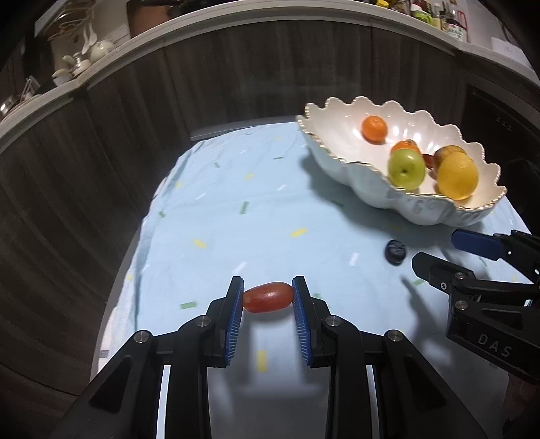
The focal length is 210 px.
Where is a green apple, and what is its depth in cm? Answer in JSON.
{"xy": [405, 163], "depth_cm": 17.4}
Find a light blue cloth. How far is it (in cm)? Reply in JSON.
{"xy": [246, 205], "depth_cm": 21.7}
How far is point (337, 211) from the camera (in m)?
0.200
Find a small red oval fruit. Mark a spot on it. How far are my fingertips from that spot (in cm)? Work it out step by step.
Where the fingertips would meet: pixel (266, 284), depth ≈ 13.1 cm
Small red oval fruit: pixel (272, 296), depth ≈ 10.9 cm
Ahead = object depth − fingertip depth = 10.9 − 13.1 = -2.2 cm
Right of the fingertips ≈ 0.3 cm
Down from the fingertips ≈ 0.1 cm
Straight-line distance = √(ahead² + right² + down²) = √((-2.2)² + 0.3² + 0.1²) = 2.2 cm
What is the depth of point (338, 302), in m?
0.139
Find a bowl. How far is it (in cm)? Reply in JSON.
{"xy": [329, 125], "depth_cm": 26.8}
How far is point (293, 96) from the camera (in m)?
0.509
